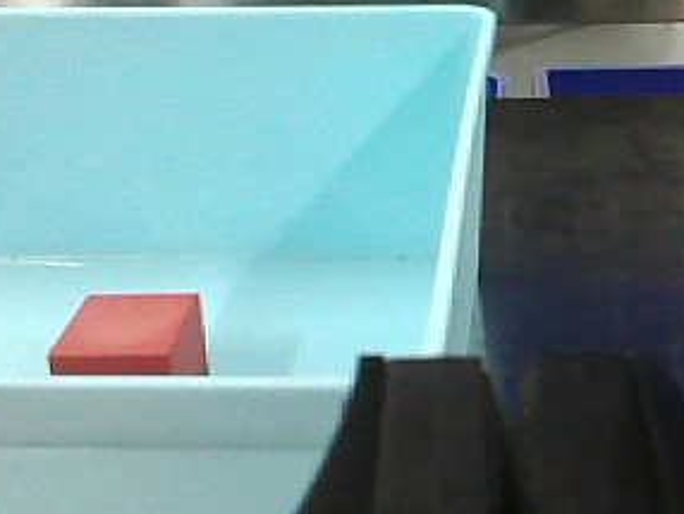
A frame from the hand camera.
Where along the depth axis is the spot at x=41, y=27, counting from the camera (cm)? ~44.6 centimetres.
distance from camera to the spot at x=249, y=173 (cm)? ~46.3 centimetres.
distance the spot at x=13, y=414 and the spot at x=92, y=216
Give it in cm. ~25.6 centimetres.
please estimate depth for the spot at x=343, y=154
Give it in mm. ~454 millimetres.
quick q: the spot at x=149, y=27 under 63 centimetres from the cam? Yep.
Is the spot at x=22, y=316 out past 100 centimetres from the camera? Nope.
